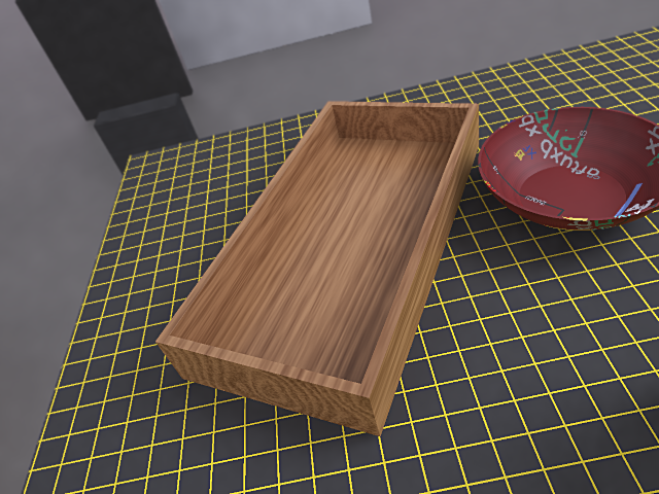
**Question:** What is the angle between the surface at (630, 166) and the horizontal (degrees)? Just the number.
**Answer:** 42

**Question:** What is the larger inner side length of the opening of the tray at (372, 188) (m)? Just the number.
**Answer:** 0.183

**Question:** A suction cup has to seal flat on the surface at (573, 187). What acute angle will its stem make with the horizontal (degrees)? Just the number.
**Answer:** 90

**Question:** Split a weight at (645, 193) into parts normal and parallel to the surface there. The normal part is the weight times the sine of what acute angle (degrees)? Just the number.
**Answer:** 48

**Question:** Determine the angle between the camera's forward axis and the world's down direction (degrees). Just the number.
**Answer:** 47

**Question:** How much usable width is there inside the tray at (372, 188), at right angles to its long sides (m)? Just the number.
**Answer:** 0.086

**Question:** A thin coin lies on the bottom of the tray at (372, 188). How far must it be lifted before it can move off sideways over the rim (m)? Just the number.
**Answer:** 0.024

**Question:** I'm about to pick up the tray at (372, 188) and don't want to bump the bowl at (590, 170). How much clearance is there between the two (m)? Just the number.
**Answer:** 0.009

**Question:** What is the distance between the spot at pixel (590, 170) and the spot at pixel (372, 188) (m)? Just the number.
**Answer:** 0.116

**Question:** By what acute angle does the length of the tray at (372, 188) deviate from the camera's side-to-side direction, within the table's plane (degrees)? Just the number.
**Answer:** 68

